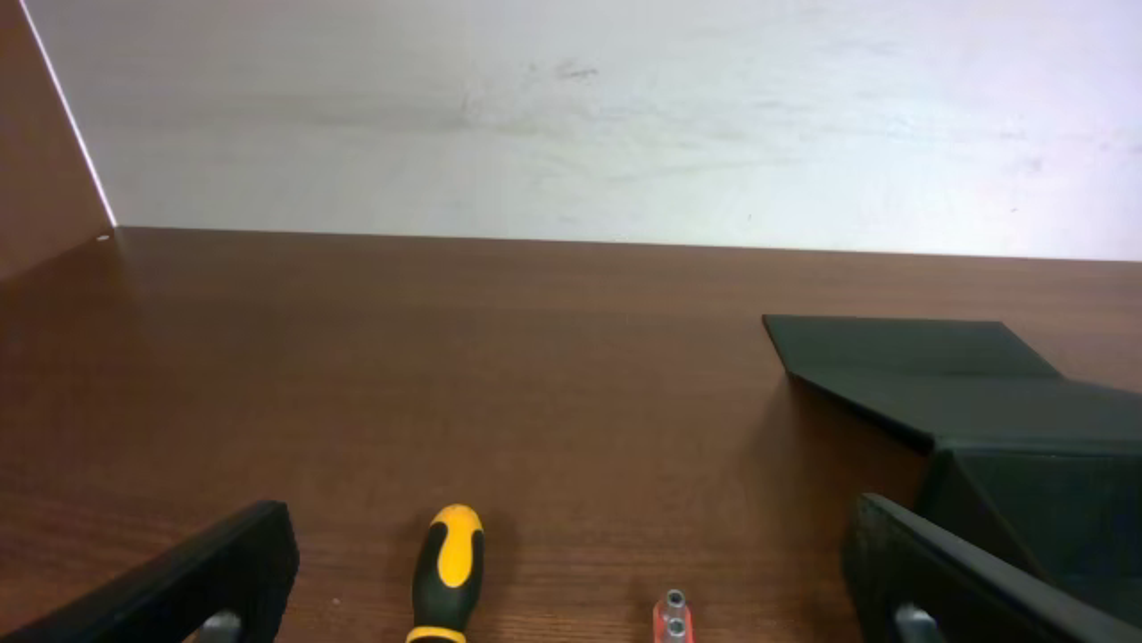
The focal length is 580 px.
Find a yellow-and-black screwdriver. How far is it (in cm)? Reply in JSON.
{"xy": [450, 563], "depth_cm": 24.8}
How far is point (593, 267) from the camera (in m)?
0.572
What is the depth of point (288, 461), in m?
0.341
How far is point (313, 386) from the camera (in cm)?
40.4
